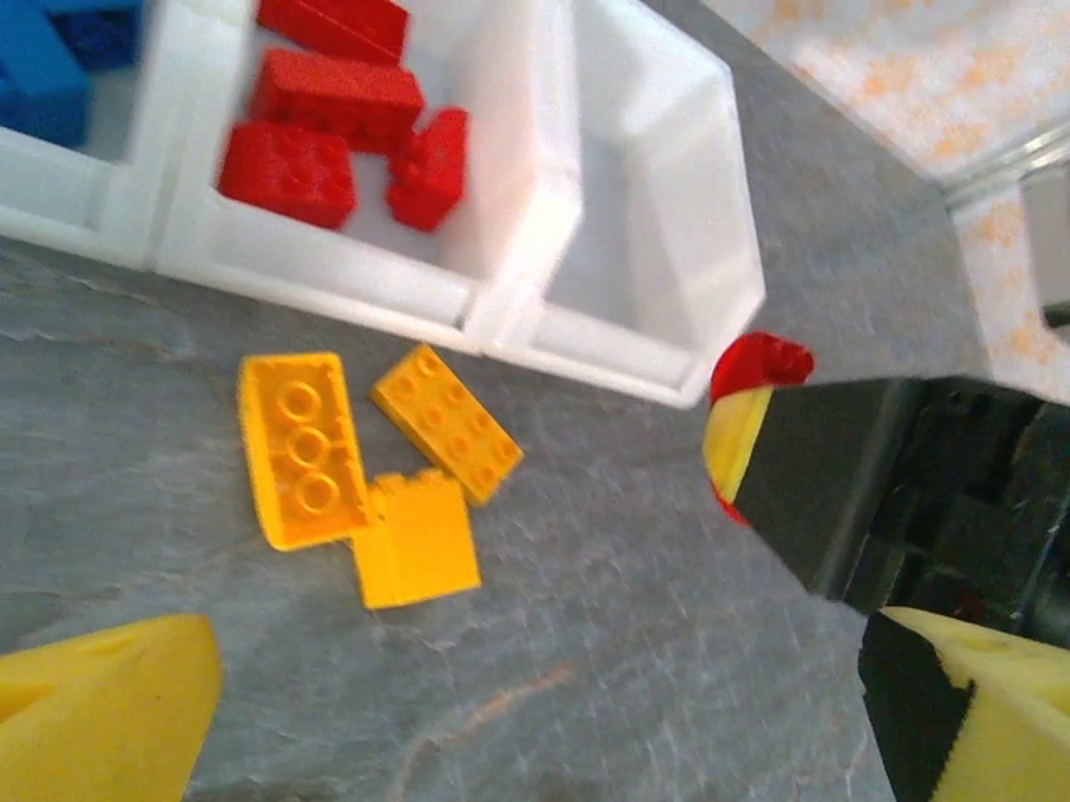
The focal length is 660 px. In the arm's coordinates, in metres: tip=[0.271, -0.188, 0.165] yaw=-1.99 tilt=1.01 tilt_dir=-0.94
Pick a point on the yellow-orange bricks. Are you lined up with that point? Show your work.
Yellow-orange bricks: at (353, 468)
Spot straight below the gripper: (246, 655)
Error right in the image ≈ 0.022 m
Error up in the image ≈ 0.060 m
Image right, in the arm's axes = (cos(yaw), sin(yaw)) = (cos(-1.99), sin(-1.99)) = (-0.407, -0.913)
Image up, in the arm's axes = (-sin(yaw), cos(yaw)) = (0.913, -0.407)
Move = error right × image right + error up × image up = 0.022 × (-0.407, -0.913) + 0.060 × (0.913, -0.407) = (0.046, -0.045) m
Target = tip + move = (0.271, -0.188) + (0.046, -0.045) = (0.317, -0.233) m
Distance to move = √(0.046² + (-0.045)²) = 0.064 m
Lined up (within 0.02 m)? 0.064 ≥ 0.02, so no
